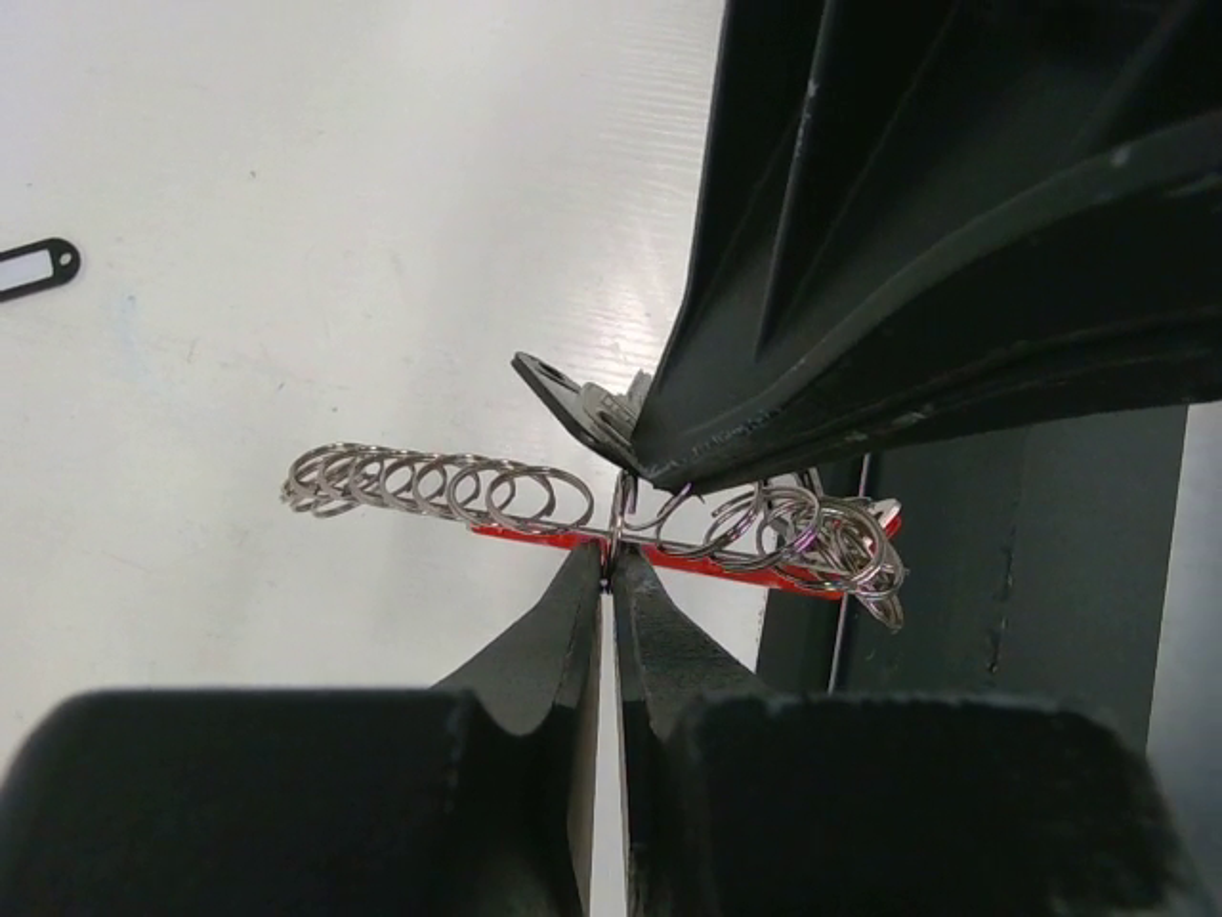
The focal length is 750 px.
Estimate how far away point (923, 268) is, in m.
0.06
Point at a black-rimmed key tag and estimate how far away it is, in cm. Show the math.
Pixel: (41, 266)
Edges: (30, 243), (43, 289)
Span in pixels = sqrt((43 - 30)^2 + (289 - 243)^2) = 48 px
Real span ≈ 2.2 cm
Distance from the camera = focal length * real span / span in pixels = 750 * 2.2 / 48 = 34.4 cm
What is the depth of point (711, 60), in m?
0.34
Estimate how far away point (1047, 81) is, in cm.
6.4
